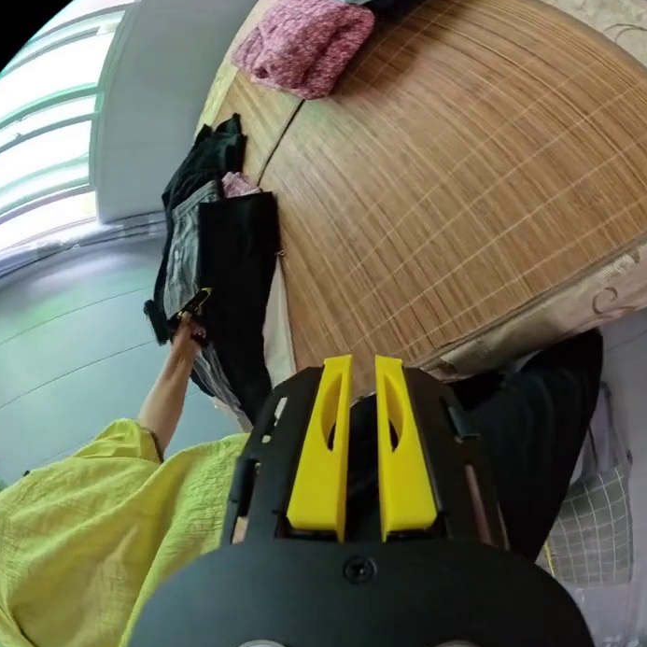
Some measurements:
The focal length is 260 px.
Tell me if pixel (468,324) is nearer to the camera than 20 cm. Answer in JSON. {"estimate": false}
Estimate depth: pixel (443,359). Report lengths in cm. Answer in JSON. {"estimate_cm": 47.9}
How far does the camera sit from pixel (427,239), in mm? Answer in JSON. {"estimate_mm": 459}
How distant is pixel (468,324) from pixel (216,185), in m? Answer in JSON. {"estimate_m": 0.966}
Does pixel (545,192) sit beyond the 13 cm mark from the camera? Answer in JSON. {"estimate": true}
